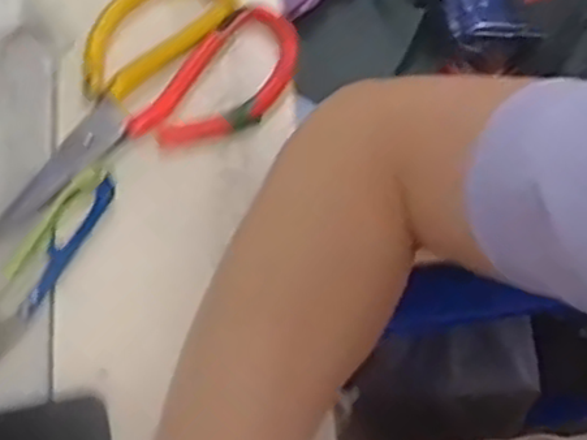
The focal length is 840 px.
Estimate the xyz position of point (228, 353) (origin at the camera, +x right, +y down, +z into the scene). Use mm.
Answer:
(-27, 56, 349)

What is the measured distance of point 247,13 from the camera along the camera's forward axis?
1.469 feet

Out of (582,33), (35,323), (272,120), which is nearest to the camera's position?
(35,323)

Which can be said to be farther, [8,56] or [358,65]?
[358,65]

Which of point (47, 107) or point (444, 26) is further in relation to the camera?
point (444, 26)

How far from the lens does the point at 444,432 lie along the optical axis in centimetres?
85.8

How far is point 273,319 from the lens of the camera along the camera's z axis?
35.4 centimetres

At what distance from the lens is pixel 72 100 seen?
43.7cm

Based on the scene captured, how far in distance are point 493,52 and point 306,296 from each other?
0.402m

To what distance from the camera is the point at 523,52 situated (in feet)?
2.225

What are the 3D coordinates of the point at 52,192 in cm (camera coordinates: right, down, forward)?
(-11.6, -1.4, 40.0)

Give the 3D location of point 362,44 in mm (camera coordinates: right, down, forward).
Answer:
(59, -150, 718)

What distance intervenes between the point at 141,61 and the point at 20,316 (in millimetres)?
145

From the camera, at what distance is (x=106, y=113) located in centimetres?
41.6

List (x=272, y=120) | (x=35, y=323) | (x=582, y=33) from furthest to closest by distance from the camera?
(x=582, y=33) > (x=272, y=120) > (x=35, y=323)

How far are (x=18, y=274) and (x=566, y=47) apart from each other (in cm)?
47.2

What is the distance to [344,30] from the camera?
717 millimetres

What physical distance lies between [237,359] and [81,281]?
0.295 ft

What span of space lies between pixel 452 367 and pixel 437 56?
0.313m

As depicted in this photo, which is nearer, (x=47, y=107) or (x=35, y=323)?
(x=35, y=323)

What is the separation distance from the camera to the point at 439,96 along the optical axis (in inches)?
13.49

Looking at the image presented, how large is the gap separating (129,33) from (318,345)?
20.9cm

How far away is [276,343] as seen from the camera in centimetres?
35.4
